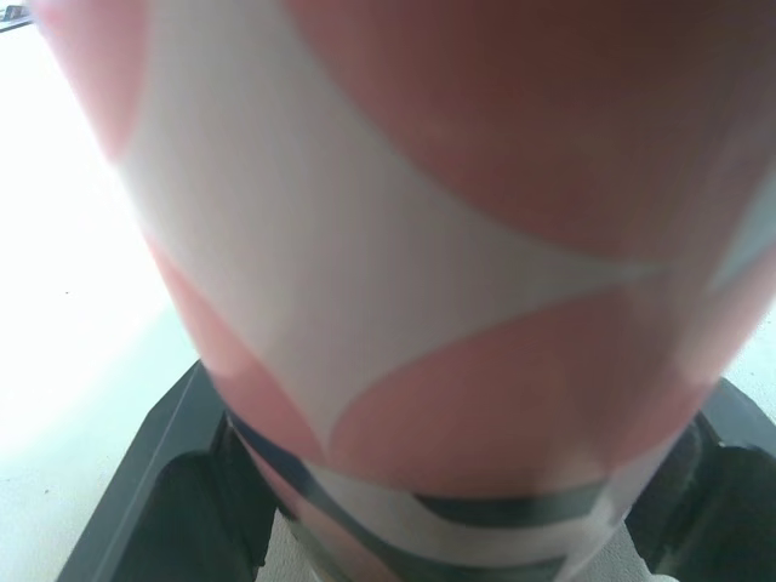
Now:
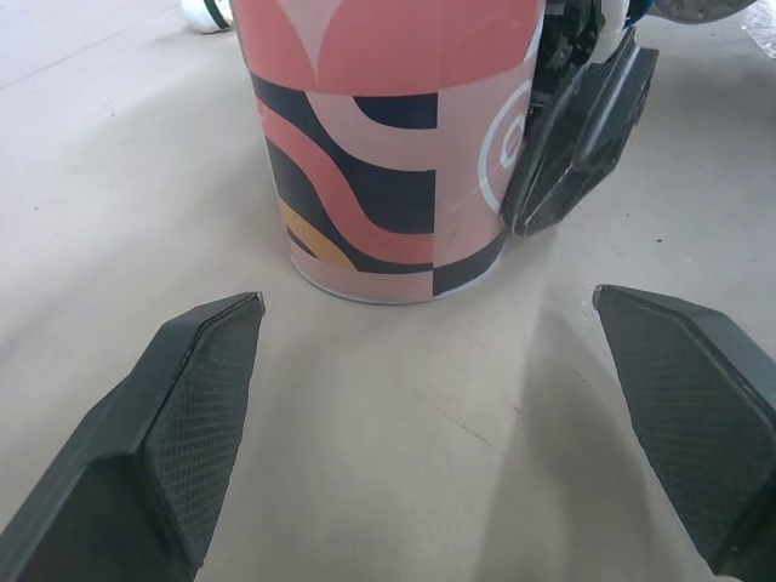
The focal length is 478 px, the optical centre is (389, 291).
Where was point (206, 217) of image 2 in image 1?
hidden
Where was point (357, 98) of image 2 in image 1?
moved
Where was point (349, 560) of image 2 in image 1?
out of view
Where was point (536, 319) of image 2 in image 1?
out of view
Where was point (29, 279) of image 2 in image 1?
out of view
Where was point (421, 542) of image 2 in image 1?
out of view
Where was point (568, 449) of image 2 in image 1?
out of view
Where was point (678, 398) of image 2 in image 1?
on the gripper
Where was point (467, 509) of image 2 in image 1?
out of view
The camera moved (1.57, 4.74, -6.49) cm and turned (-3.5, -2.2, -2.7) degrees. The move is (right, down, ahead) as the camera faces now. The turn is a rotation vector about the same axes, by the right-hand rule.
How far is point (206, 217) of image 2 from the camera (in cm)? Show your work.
Match in image 1: hidden, so can't triangulate
Depth ≈ 16.1 cm
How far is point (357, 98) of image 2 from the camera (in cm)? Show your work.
Match in image 1: it moved, so can't triangulate
Depth ≈ 8.8 cm
